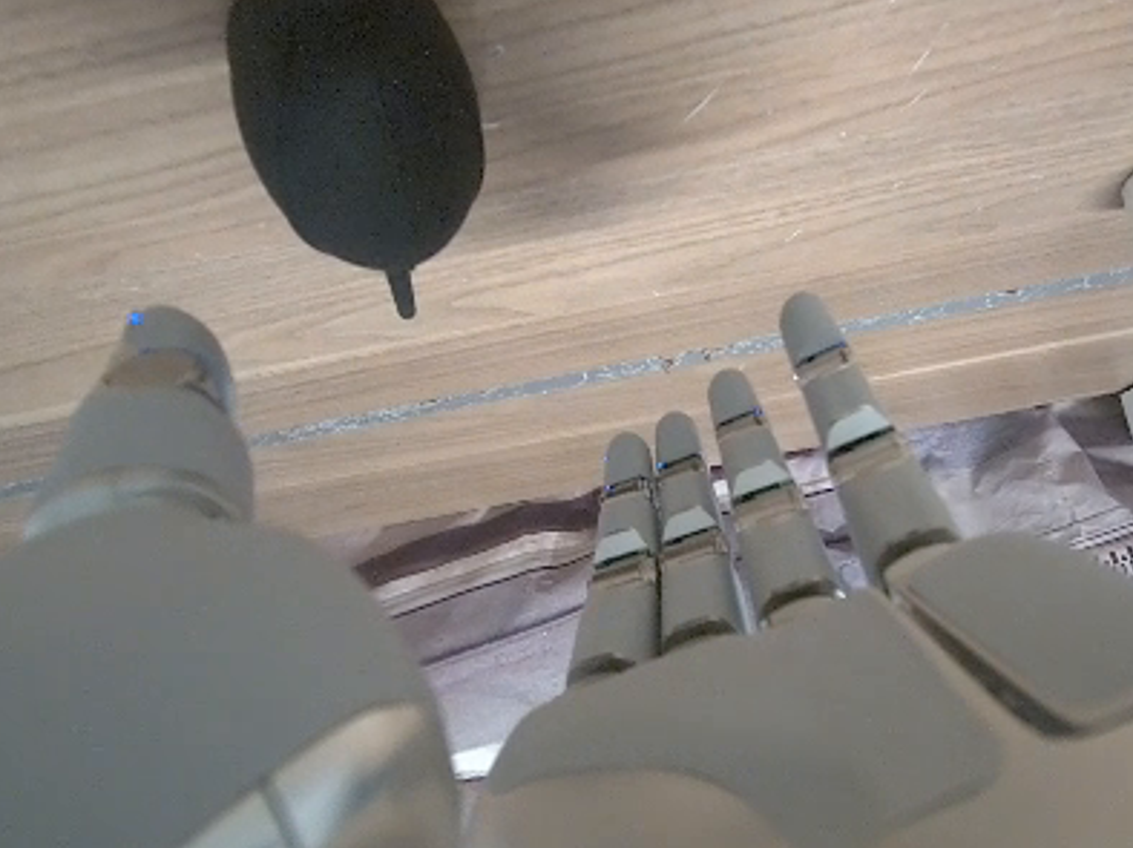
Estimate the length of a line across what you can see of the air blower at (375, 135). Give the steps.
True size ≈ 4.9 cm
Edge pixels: (247, 151), (481, 122)
Size in pixels = √((481 - 247)² + (151 - 122)²) = 236 px
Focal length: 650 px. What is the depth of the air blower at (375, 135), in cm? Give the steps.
Distance from the camera = focal length · true size / size in pixels = 650 · 4.9 / 236 = 13.5 cm
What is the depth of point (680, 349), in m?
0.362
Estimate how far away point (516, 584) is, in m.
0.595
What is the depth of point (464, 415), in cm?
40.2
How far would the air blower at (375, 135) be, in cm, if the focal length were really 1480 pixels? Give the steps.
Distance from the camera = focal length · true size / size in pixels = 1480 · 4.9 / 236 = 30.7 cm
